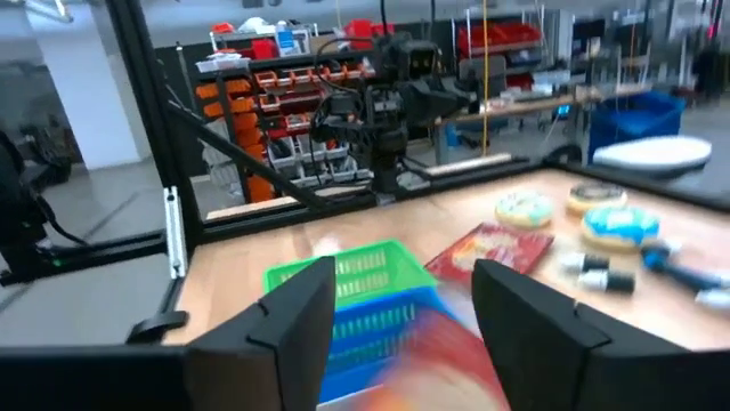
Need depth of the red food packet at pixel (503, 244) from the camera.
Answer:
Approx. 19 inches.
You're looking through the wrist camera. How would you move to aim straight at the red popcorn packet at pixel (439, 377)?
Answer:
2 inches to the right and 7 inches down.
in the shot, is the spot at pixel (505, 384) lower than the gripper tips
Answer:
Yep.
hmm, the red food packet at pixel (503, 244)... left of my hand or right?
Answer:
Right.
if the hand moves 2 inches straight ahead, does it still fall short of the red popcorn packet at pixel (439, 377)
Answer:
Yep.
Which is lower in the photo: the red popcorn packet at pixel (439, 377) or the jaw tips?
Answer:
The red popcorn packet at pixel (439, 377).
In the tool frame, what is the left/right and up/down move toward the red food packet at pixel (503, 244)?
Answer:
6 inches to the right and 6 inches down.
